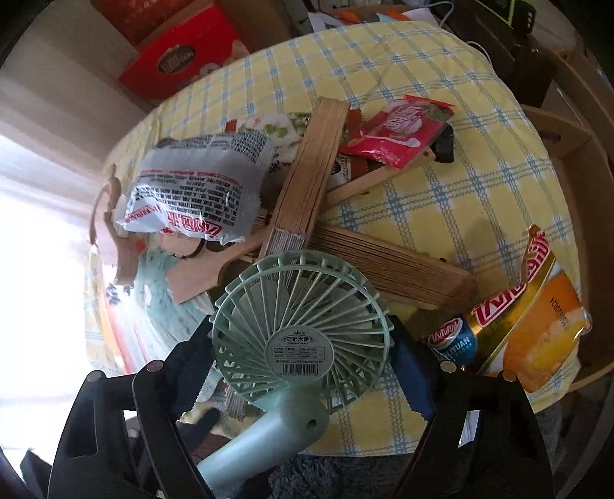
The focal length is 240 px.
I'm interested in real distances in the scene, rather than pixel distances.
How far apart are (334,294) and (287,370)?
37mm

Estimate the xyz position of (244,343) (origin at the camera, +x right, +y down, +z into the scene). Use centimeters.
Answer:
(-2.3, 3.6, 8.8)

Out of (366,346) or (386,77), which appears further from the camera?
(386,77)

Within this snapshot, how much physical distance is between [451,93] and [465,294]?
0.163 meters

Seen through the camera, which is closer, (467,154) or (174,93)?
(467,154)

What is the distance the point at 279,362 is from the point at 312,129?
12.8 cm

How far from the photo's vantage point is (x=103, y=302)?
0.234 m

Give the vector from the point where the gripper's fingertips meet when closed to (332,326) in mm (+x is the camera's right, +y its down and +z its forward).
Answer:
(11, -9, -43)

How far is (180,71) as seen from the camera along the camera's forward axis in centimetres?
41.3

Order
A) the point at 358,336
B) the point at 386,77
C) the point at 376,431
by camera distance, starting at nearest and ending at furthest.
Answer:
the point at 358,336 < the point at 376,431 < the point at 386,77

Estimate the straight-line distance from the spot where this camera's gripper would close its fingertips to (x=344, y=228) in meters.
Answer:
0.057

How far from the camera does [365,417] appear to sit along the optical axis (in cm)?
11.7

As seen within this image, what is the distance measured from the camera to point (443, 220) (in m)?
0.126

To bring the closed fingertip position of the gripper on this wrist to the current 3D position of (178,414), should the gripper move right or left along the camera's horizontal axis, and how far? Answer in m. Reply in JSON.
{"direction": "left", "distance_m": 0.043}

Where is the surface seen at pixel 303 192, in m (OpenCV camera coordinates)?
(0.001, -0.034, 0.127)

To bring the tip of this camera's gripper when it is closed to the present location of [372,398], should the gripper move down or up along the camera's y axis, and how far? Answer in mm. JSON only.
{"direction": "down", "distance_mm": 50}

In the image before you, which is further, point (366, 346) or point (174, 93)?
point (174, 93)

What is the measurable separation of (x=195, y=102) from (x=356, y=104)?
0.212 meters

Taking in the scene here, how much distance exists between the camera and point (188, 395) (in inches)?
2.70

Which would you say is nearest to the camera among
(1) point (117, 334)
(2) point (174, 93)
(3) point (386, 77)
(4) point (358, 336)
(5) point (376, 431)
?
(4) point (358, 336)

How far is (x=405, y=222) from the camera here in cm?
13.4

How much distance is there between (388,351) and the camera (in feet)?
0.292

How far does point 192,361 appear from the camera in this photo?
77 millimetres

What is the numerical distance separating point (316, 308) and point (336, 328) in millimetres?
12

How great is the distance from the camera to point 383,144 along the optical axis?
12.4 cm

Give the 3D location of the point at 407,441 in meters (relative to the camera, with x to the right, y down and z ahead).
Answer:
(0.068, 0.120, 0.104)

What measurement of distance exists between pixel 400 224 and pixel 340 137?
6.4cm
